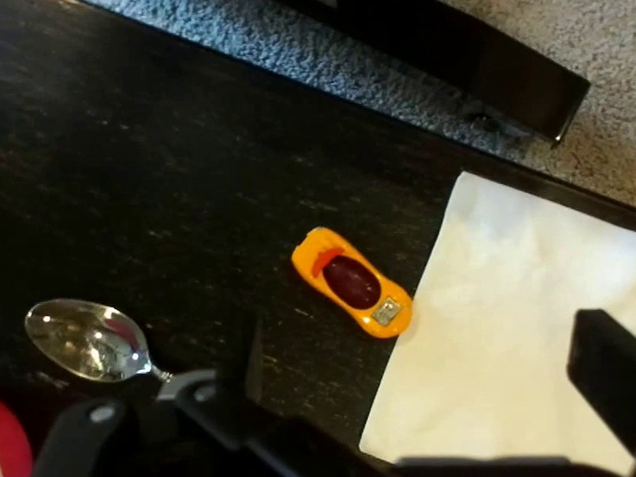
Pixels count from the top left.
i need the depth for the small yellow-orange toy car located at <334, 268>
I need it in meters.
0.306 m
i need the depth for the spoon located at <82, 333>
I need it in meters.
0.318 m
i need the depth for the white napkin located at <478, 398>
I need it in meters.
0.319 m
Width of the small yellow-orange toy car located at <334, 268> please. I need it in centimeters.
2.8 cm
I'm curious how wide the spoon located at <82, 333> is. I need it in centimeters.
4.3 cm
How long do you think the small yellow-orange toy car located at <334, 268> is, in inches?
2.8 in
